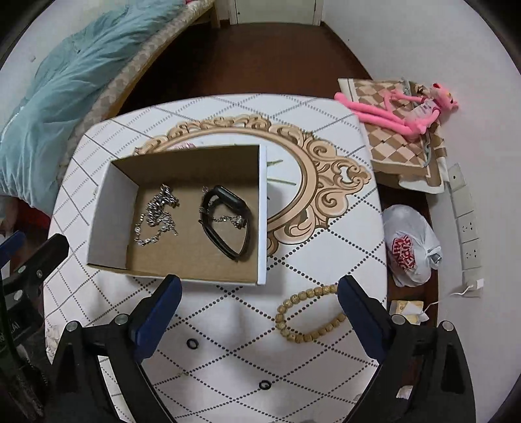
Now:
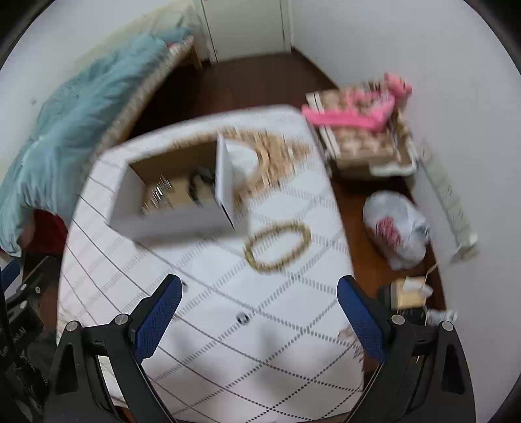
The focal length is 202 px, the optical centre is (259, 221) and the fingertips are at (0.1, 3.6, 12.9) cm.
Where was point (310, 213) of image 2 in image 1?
[359, 268]
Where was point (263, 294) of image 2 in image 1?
[289, 363]
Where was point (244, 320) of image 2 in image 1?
[265, 385]
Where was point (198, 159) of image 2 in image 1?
[219, 169]
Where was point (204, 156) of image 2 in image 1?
[229, 166]
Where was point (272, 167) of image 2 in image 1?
[319, 195]
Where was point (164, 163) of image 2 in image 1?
[168, 163]
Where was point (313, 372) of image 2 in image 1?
out of view
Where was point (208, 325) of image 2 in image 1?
[222, 384]
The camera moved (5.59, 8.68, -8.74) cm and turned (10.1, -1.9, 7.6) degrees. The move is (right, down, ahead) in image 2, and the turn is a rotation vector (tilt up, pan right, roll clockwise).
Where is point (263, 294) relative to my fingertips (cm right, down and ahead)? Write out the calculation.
In image 1: (289, 363)
Lens distortion: too large to triangulate
Estimated depth ≈ 23.3 cm
Right of the camera ≈ 0.5 cm
Down from the camera ≈ 8.9 cm
Offset = (right, down, depth) - fingertips = (0.5, 8.9, 23.3) - (0.1, 3.6, 12.9) = (0.4, 5.3, 10.4) cm
Between the fingers? no
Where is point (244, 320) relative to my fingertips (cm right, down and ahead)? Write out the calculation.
In image 1: (265, 385)
Lens distortion: too large to triangulate
Estimated depth ≈ 22.1 cm
Right of the camera ≈ -1.7 cm
Down from the camera ≈ 11.9 cm
Offset = (right, down, depth) - fingertips = (-1.7, 11.9, 22.1) - (0.1, 3.6, 12.9) = (-1.8, 8.3, 9.2) cm
Between the fingers? no
